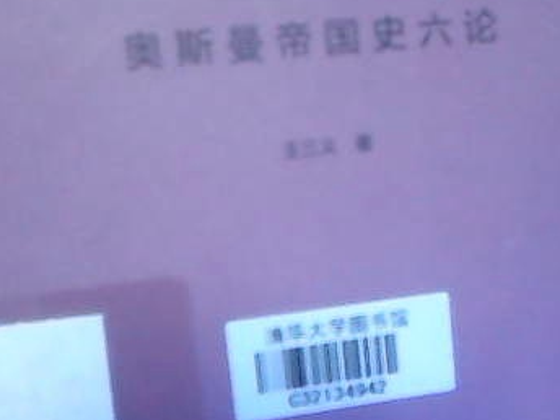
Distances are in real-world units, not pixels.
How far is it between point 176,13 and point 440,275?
6.2cm

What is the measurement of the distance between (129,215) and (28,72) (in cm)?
2.7

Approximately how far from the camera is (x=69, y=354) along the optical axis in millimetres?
119

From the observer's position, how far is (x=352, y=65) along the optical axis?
0.409 ft

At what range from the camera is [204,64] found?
12.2 cm

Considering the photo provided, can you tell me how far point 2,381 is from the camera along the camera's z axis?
0.387ft

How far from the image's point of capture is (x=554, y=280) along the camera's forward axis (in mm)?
129

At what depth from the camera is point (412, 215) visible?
126mm

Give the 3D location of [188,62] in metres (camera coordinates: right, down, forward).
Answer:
(-0.015, -0.024, 0.122)

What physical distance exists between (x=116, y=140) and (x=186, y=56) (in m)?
0.018

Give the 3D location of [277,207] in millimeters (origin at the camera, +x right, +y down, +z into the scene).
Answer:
(0, 0, 123)

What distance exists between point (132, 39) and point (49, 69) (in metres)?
0.014

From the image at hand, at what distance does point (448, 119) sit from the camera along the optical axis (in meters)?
0.127

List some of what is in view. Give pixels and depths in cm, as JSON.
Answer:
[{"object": "barcode sticker", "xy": [344, 355], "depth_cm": 12.4}]

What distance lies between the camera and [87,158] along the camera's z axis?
12.0cm
